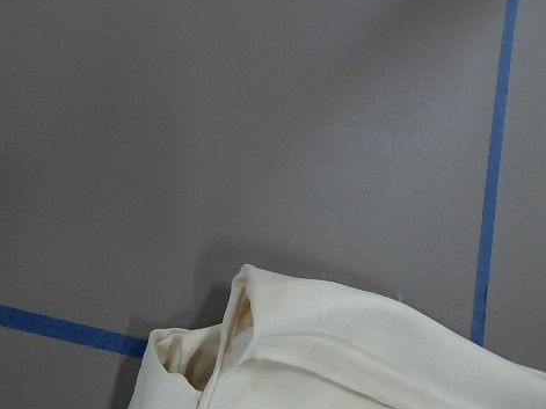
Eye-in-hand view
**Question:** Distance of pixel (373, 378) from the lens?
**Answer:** 31.5 centimetres, roughly.

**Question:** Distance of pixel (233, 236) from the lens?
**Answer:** 31.8 centimetres, roughly.

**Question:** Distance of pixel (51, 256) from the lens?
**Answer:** 28.7 centimetres, roughly.

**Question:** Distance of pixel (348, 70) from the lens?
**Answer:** 36.8 centimetres, roughly.

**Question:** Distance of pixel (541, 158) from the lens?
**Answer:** 40.0 centimetres, roughly.

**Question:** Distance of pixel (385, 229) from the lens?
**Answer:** 34.9 centimetres, roughly.

